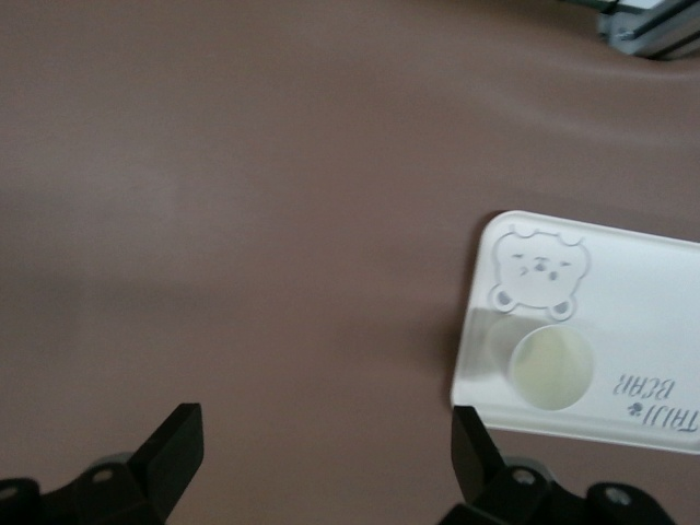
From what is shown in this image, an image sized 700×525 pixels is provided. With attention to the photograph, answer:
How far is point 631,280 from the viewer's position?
0.438 metres

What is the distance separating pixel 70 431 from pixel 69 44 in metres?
0.370

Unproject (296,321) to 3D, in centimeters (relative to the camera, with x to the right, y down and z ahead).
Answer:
(-5.6, 5.3, 42.2)

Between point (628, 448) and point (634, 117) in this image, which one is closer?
point (634, 117)

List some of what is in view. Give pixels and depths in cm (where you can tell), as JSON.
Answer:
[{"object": "tray", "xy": [645, 306], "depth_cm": 44.2}, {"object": "cup", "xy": [552, 366]}]

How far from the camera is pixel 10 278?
40.1 centimetres

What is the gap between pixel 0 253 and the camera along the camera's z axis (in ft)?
1.305

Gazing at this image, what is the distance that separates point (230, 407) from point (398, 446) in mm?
178

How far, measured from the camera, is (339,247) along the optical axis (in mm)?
418

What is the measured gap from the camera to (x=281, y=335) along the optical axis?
42.2 centimetres

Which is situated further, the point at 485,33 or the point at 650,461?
the point at 650,461

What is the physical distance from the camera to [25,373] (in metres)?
0.410

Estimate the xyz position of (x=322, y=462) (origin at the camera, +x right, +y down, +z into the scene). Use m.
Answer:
(-0.032, 0.202, 0.437)

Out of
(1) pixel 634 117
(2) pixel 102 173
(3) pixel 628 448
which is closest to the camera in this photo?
(2) pixel 102 173

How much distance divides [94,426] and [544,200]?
1.653ft

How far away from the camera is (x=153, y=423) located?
42.3 cm

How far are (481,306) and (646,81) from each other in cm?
28.0

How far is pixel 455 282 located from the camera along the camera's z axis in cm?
42.8
